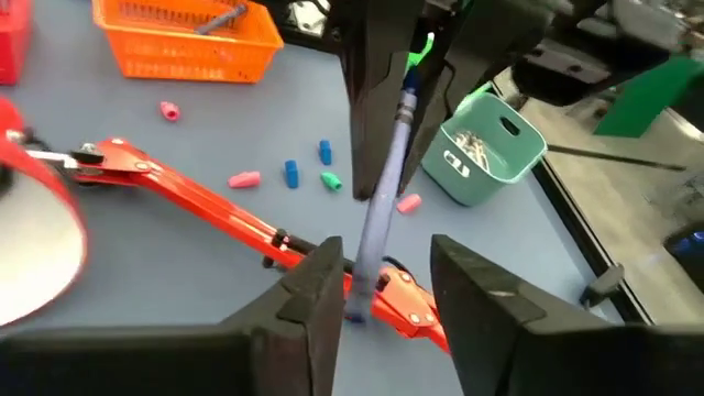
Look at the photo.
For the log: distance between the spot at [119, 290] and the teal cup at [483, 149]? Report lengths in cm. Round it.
43

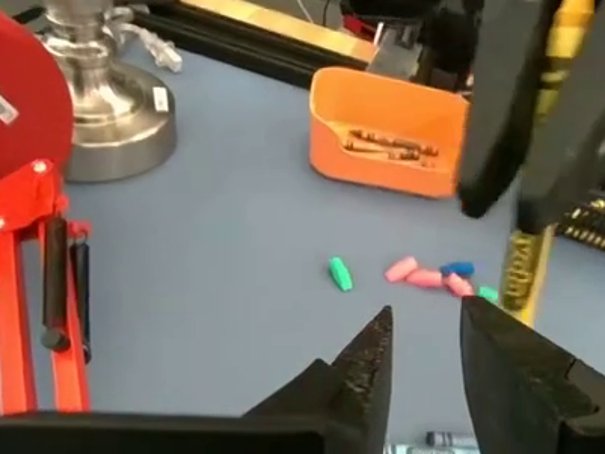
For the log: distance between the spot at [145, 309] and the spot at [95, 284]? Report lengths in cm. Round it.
4

